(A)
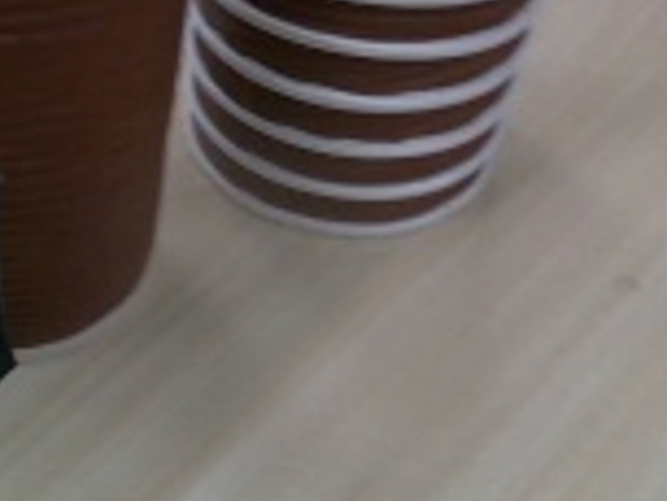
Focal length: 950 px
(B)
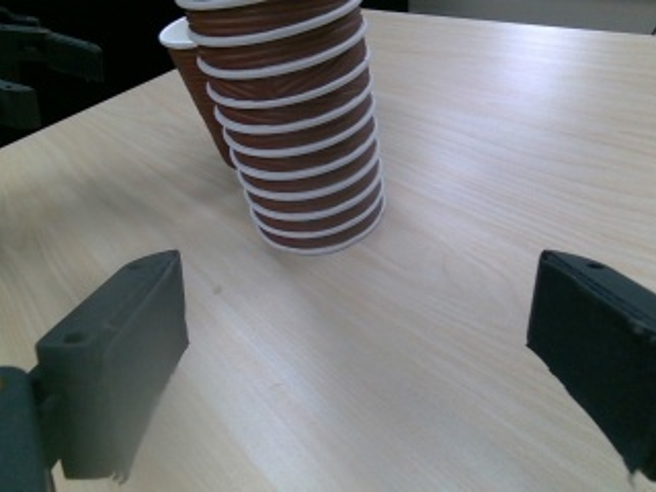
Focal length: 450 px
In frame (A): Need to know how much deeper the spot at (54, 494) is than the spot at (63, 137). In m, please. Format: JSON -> {"estimate_m": 0.030}
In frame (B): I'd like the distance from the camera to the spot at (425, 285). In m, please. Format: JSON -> {"estimate_m": 0.237}
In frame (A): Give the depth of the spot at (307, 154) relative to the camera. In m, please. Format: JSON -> {"estimate_m": 0.225}
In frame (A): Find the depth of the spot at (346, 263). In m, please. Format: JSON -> {"estimate_m": 0.237}
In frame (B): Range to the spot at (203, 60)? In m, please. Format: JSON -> {"estimate_m": 0.213}
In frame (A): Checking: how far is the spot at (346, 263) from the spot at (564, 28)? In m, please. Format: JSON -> {"estimate_m": 0.138}
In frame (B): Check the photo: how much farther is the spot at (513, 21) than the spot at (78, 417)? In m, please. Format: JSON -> {"estimate_m": 1.438}
